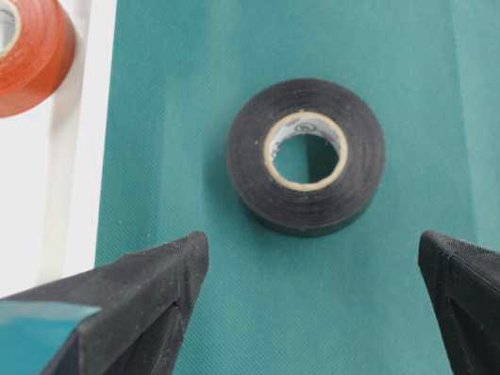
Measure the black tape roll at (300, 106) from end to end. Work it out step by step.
Real size ≈ 6.8 cm
Edge pixels: (227, 157), (384, 157)
Size in the image = 384 − 227 = 157 px
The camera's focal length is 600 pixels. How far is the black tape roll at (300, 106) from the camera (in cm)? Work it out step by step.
Distance from the camera = focal length × real size / size in the image = 600 × 6.8 / 157 = 26.0 cm
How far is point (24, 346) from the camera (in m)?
0.093
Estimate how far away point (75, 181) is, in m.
0.235
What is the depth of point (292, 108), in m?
0.267
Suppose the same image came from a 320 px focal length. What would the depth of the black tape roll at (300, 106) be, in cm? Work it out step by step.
Distance from the camera = focal length × real size / size in the image = 320 × 6.8 / 157 = 13.9 cm
